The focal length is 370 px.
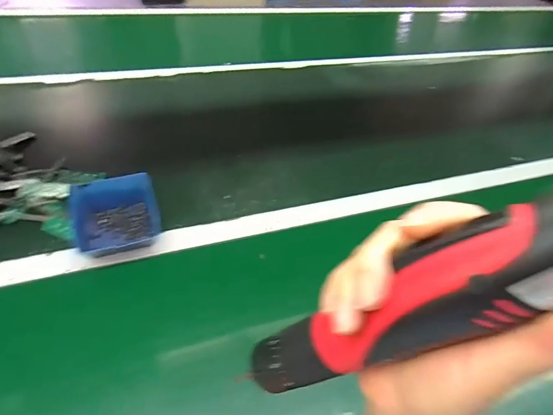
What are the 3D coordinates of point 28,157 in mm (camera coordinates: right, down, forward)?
(-432, -86, 646)

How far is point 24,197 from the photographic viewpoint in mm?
567

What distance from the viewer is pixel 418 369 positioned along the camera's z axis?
0.167 metres

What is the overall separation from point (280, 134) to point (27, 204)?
1.500ft

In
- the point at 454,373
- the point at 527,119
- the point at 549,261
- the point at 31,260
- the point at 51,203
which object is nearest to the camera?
the point at 549,261

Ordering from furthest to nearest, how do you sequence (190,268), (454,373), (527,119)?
(527,119), (190,268), (454,373)

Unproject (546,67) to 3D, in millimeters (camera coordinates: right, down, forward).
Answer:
(1105, -573, 1518)

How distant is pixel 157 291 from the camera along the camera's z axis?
0.958 m

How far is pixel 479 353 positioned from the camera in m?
0.145

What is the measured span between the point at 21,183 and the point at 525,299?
0.662 meters

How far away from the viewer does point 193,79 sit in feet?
3.166

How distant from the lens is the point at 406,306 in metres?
0.156

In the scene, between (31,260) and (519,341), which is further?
(31,260)

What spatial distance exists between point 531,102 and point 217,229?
5.407ft

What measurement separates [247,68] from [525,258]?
38.65 inches

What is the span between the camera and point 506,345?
13.8 cm

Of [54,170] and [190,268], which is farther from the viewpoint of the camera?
[190,268]

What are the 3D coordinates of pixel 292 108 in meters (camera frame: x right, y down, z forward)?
(0.032, -0.200, 0.746)

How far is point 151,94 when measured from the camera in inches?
36.88

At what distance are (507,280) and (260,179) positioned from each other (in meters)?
0.658

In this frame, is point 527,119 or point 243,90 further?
point 527,119

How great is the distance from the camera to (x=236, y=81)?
1.006 metres

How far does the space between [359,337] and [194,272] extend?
848 mm
